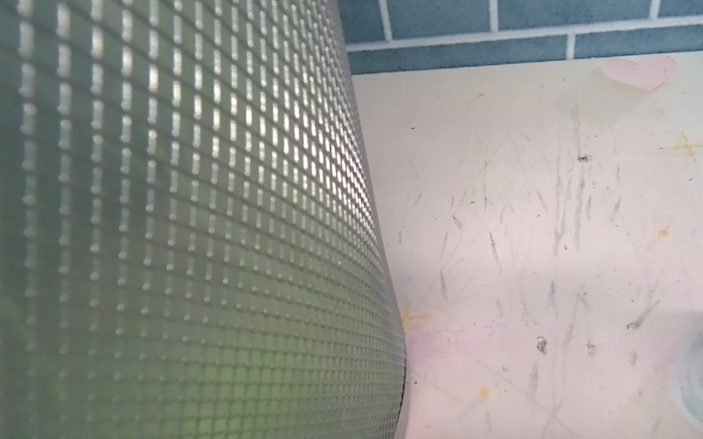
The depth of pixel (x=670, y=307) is 194 mm.
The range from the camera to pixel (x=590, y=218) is 248 mm.
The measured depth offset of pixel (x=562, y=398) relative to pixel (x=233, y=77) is 74 mm.
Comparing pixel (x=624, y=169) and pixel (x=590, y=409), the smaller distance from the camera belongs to pixel (x=590, y=409).
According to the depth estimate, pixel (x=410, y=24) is 443 mm from the camera.
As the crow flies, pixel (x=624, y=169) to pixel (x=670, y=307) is 101 mm.
